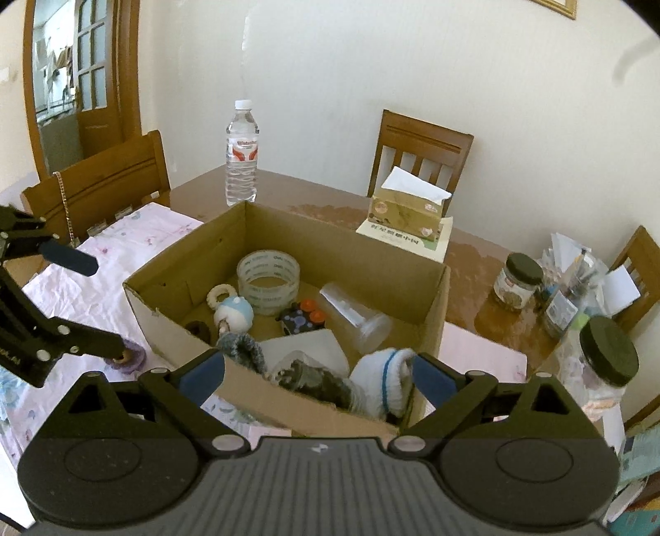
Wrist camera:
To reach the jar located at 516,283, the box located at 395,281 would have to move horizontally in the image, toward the right.
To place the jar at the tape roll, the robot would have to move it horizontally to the left in the image.
